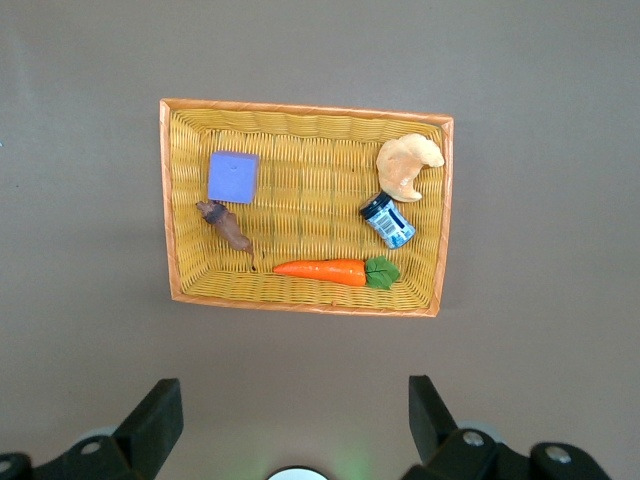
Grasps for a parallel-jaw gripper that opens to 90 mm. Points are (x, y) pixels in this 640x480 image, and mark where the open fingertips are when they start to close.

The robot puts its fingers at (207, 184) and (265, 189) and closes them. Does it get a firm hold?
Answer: Yes

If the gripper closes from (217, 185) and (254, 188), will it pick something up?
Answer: No

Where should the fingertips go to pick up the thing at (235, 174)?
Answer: [[198, 197], [258, 202]]

